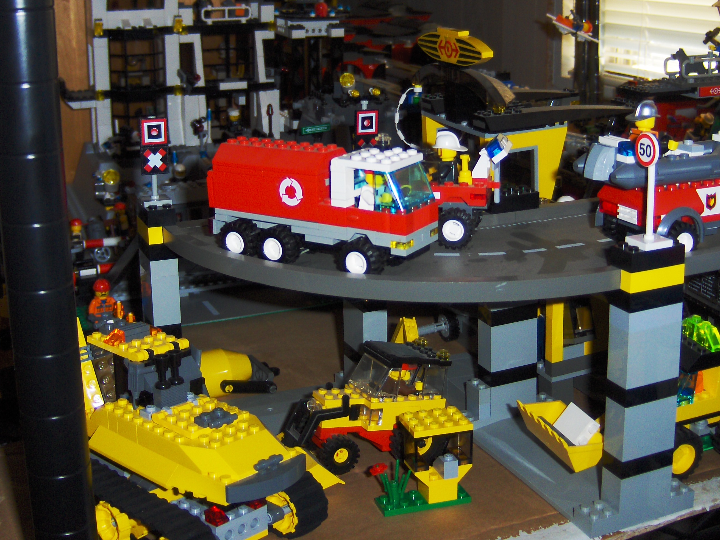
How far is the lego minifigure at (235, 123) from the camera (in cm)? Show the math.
Edges: (232, 106), (236, 136)
Actual span ≈ 2.7 cm
Apparent span = √((236 − 232)² + (136 − 106)²) = 30 px
Focal length ≈ 1010 px
Distance = focal length × actual span ÷ apparent span = 1010 × 2.7 ÷ 30 = 90.9 cm
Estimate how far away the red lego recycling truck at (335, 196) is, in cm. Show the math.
Edges: (208, 198), (437, 214)
Actual span ≈ 11.3 cm
Apparent span = √((437 − 208)² + (214 − 198)²) = 230 px
Distance = focal length × actual span ÷ apparent span = 1010 × 11.3 ÷ 230 = 49.6 cm
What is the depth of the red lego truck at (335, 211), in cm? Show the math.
Edges: (207, 197), (437, 212)
Actual span ≈ 11.4 cm
Apparent span = √((437 − 207)² + (212 − 197)²) = 230 px
Distance = focal length × actual span ÷ apparent span = 1010 × 11.4 ÷ 230 = 50.1 cm
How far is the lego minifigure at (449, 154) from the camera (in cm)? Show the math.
Edges: (441, 128), (454, 181)
Actual span ≈ 2.9 cm
Apparent span = √((454 − 441)² + (181 − 128)²) = 55 px
Distance = focal length × actual span ÷ apparent span = 1010 × 2.9 ÷ 55 = 53.3 cm
